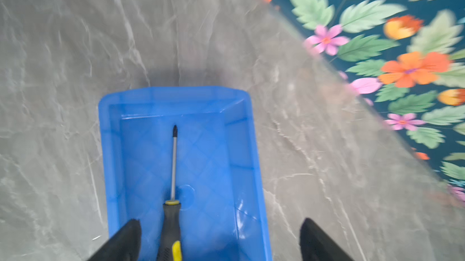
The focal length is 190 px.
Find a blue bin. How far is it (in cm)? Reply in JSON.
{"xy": [252, 156], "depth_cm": 18.9}
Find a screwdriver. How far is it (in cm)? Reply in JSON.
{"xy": [170, 232], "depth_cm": 19.4}
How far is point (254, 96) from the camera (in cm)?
27.2
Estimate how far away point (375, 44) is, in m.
0.313
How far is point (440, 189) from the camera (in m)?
0.458
